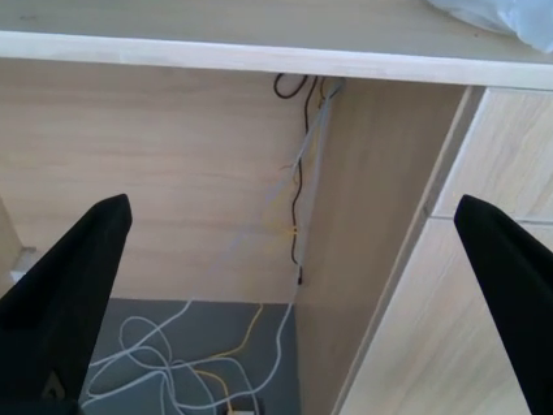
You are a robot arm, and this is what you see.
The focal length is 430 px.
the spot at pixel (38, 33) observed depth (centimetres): 27.3
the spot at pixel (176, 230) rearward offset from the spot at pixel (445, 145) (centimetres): 69.4
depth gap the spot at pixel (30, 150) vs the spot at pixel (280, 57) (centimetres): 61.6
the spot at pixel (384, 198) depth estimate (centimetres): 53.0
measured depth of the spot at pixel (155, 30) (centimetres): 29.4
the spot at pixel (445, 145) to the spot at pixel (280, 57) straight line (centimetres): 18.1
